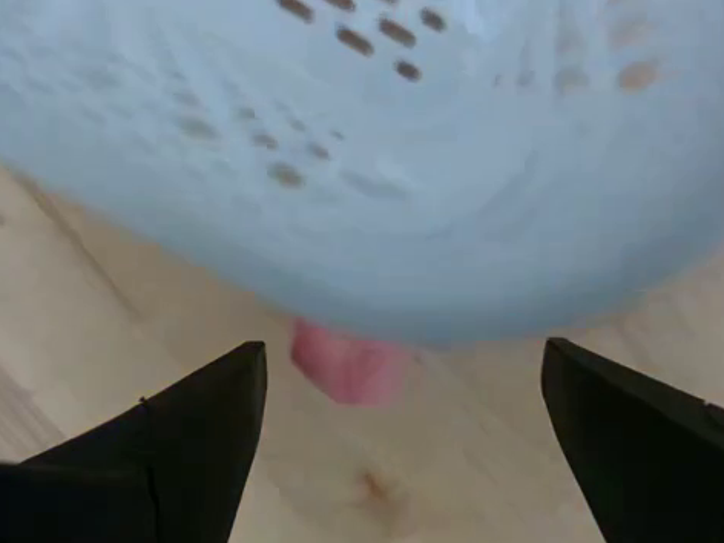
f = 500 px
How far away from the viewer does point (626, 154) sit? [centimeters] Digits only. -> 11.0
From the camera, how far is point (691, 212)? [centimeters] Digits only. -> 11.2
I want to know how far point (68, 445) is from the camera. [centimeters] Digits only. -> 6.1
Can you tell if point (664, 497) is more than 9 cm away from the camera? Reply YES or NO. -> NO.
